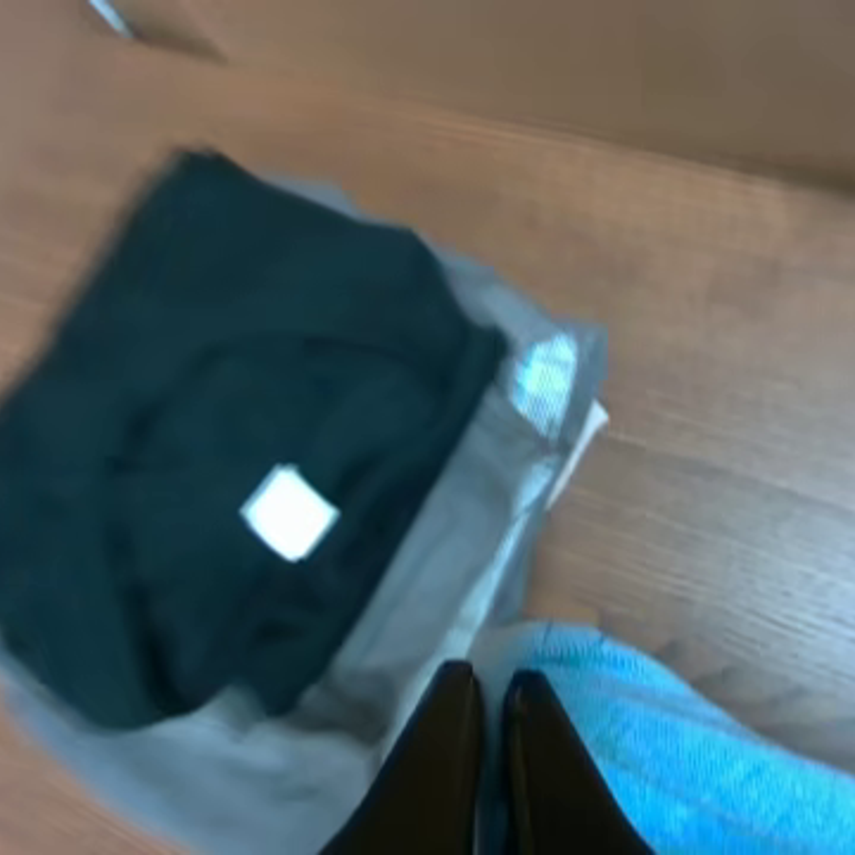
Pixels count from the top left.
How far does the camera sit from the small white tag at [290, 514]?
0.326 m.
How far does the camera sit from the cloth at [269, 345]?
0.308 m.
0.53 m wide hole, the cloth at [269, 345] pass or not
Yep.
gripper aperture needed for the small white tag at [290, 514]?
0.034 m.
